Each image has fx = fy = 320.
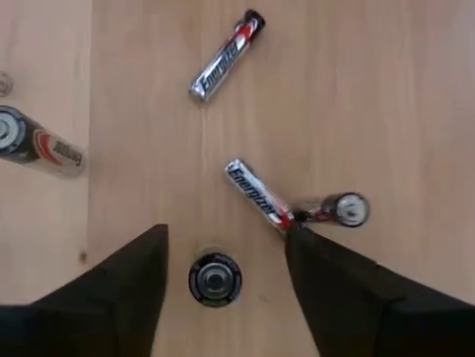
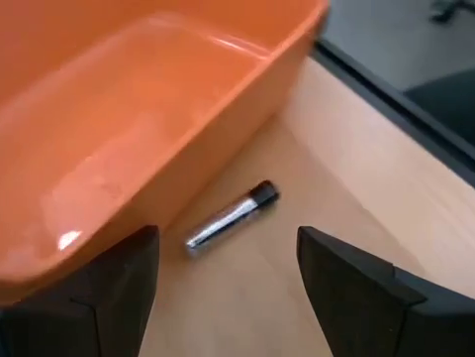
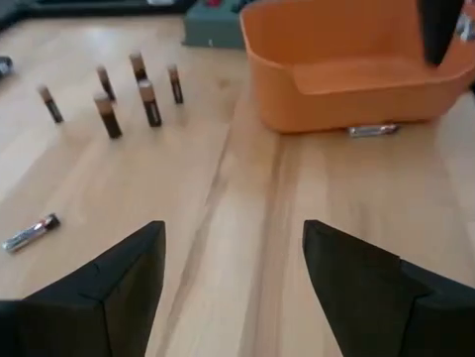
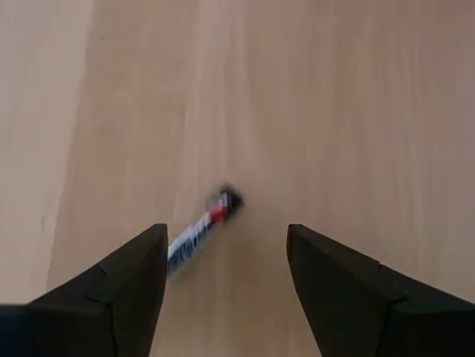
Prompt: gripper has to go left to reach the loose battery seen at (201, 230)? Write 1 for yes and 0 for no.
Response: 1

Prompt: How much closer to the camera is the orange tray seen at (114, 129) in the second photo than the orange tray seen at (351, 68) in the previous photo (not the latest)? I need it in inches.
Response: 7.6

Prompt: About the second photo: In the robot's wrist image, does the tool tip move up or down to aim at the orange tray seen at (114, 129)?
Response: up

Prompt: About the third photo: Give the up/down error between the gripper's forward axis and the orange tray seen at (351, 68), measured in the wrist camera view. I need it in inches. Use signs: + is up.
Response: +2.1

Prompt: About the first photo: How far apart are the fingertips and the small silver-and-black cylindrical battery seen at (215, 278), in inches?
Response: 0.9

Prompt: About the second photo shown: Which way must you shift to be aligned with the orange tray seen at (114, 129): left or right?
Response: left

